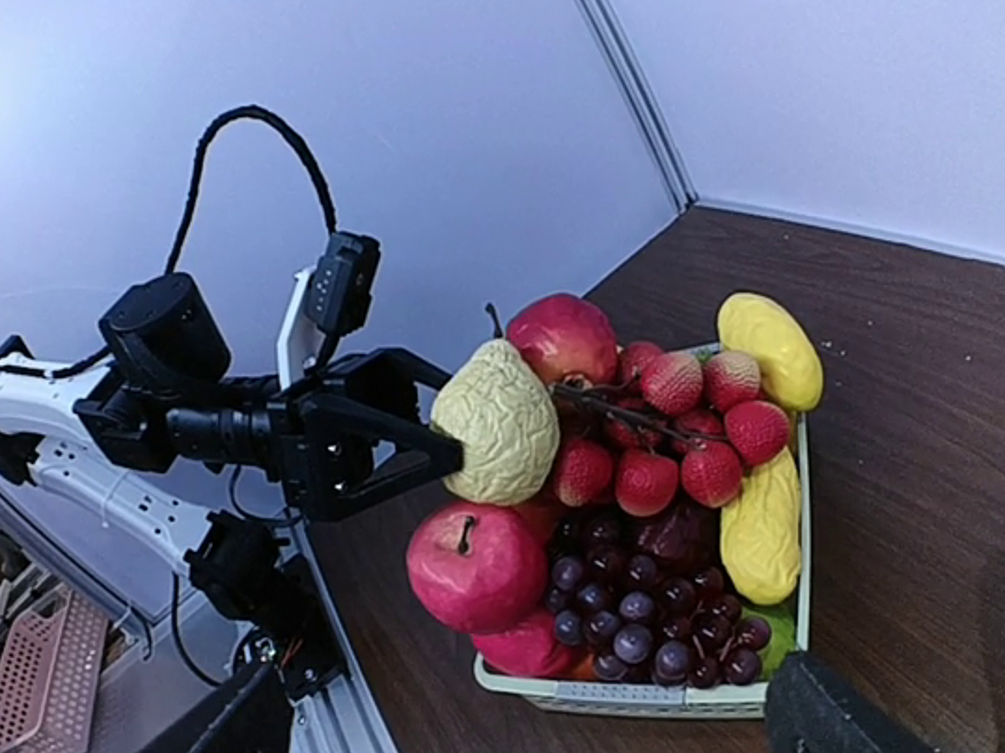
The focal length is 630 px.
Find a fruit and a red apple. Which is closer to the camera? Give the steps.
Fruit: pixel (476, 561), depth ≈ 31.4 cm
Red apple: pixel (562, 336), depth ≈ 36.0 cm
Comparison: 31.4 < 36.0
Closer to the camera: fruit
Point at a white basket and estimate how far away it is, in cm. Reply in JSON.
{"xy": [728, 701], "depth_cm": 28.5}
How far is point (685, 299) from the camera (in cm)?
72.6
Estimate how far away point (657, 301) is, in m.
0.750
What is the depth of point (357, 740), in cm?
46.1
